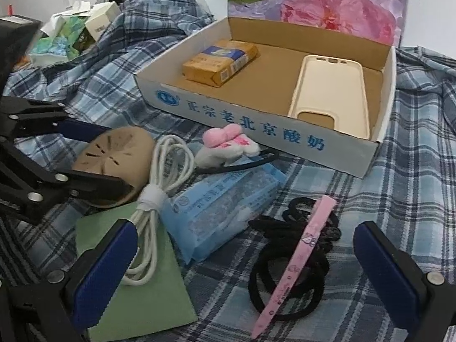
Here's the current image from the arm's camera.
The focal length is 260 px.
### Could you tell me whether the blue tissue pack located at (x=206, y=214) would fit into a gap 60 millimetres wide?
Yes

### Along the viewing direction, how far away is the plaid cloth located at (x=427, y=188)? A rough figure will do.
Around 159 millimetres

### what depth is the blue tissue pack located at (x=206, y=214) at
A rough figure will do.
Around 137 millimetres

